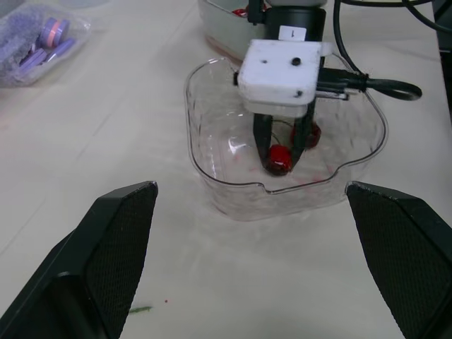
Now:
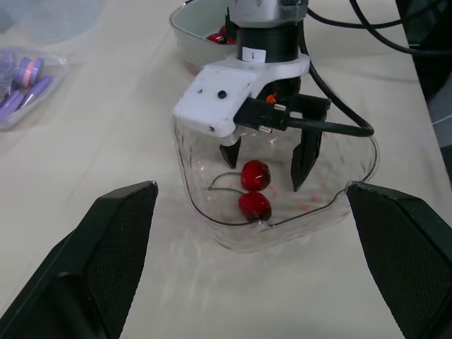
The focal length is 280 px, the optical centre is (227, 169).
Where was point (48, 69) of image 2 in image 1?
[72, 32]
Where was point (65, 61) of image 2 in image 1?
[89, 26]
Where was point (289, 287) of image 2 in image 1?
[280, 256]
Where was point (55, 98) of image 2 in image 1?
[76, 60]
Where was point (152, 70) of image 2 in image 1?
[172, 42]
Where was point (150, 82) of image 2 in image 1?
[169, 53]
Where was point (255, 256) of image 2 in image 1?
[250, 224]
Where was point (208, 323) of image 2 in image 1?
[197, 280]
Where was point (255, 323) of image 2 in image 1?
[242, 285]
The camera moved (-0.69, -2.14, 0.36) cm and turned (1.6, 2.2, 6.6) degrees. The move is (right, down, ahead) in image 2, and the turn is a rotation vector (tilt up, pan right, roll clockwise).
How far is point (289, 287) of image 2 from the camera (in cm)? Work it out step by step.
Match in image 1: (280, 256)
Lens distortion: small
Without the rotation = (280, 256) rotated by (-1.6, -2.2, -6.6) degrees = (279, 258)
Shift in y = 258 − 287 = -29 px
Pixels from centre = 258 − 169 = 89 px
Depth = (focal length × move down − pixels from centre × move ahead) ÷ shift = (280 × (-2.14) − 89 × 0.36) ÷ (-29) = (-599.2 − 32.04) ÷ (-29) = -631.24 ÷ (-29) = 21.8 cm
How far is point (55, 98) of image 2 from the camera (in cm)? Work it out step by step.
Match in image 1: (76, 60)
Lens distortion: small
Without the rotation = (76, 60) rotated by (-1.6, -2.2, -6.6) degrees = (52, 85)
Shift in y = 85 − 98 = -13 px
Pixels from centre = 85 − 169 = -84 px
Depth = (focal length × move down − pixels from centre × move ahead) ÷ shift = (280 × (-2.14) − (-84) × 0.36) ÷ (-13) = (-599.2 − (-30.24)) ÷ (-13) = -568.96 ÷ (-13) = 43.8 cm
